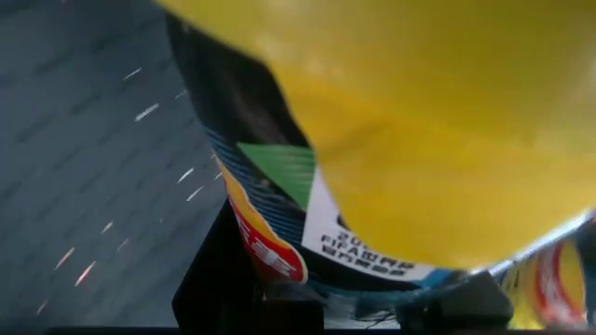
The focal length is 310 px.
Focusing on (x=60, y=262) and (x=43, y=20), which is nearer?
(x=43, y=20)

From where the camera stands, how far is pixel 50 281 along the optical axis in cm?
19.6

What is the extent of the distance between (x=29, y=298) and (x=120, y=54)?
0.549ft

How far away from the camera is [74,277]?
209mm

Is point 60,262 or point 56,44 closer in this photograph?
point 56,44

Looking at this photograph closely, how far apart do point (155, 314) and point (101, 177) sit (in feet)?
0.600

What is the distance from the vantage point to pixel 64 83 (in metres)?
0.139

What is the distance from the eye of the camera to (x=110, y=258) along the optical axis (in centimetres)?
22.4

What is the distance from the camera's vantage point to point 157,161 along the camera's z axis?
207mm

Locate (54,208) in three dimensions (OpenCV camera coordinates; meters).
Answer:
(-0.138, 0.022, 0.170)

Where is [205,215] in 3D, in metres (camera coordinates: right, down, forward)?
(-0.087, 0.042, 0.285)

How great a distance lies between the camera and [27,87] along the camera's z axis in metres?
0.129

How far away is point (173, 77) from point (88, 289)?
0.173m

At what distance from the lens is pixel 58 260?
191mm

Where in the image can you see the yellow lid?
(438, 121)

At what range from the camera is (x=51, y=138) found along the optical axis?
148 millimetres

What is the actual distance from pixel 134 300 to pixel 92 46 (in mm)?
224

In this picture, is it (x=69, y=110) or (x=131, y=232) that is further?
(x=131, y=232)
